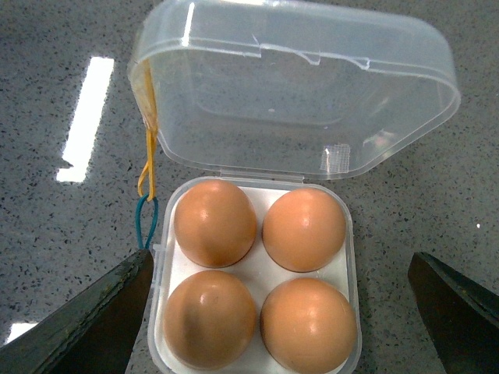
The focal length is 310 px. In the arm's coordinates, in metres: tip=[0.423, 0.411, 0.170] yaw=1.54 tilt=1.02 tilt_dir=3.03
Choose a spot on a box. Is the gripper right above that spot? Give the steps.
Box: at (349, 257)
Going straight down, the gripper lands at: (251, 288)
Offset right in the image ≈ 0.052 m
Offset up in the image ≈ 0.019 m
Image right, in the arm's axes = (cos(yaw), sin(yaw)) = (cos(1.54), sin(1.54)) = (0.031, 1.000)
Image up, in the arm's axes = (-sin(yaw), cos(yaw)) = (-1.000, 0.031)
Move = offset right × image right + offset up × image up = 0.052 × (0.031, 1.000) + 0.019 × (-1.000, 0.031) = (-0.017, 0.053) m
Target = tip + move = (0.423, 0.411) + (-0.017, 0.053) = (0.406, 0.464) m
Distance to move = √((-0.017)² + 0.053²) = 0.056 m
Lined up (within 0.02 m)? 0.056 ≥ 0.02, so no
